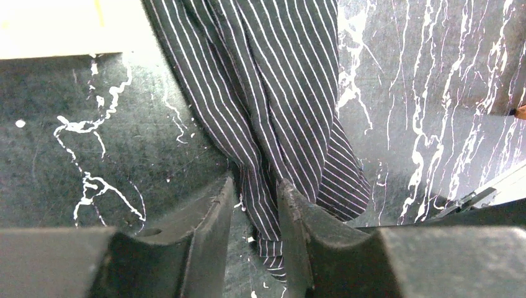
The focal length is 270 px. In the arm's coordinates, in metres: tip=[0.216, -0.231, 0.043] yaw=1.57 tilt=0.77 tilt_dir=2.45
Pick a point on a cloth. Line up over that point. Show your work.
Cloth: at (250, 49)
Where the gripper would land: (230, 167)
Gap right in the image ≈ 0.008 m
Gap up in the image ≈ 0.071 m
Image right, in the arm's axes = (cos(yaw), sin(yaw)) = (cos(1.57), sin(1.57)) = (0.001, 1.000)
Image up, in the arm's axes = (-sin(yaw), cos(yaw)) = (-1.000, 0.001)
Move = gap right * image right + gap up * image up = 0.008 * (0.001, 1.000) + 0.071 * (-1.000, 0.001) = (-0.071, 0.008) m
New position = tip + move = (0.216, -0.231) + (-0.071, 0.008) = (0.145, -0.223) m
Length of the move = sqrt((-0.071)^2 + 0.008^2) = 0.071 m
Lined up before moving (within 0.02 m)? 0.071 >= 0.02, so no
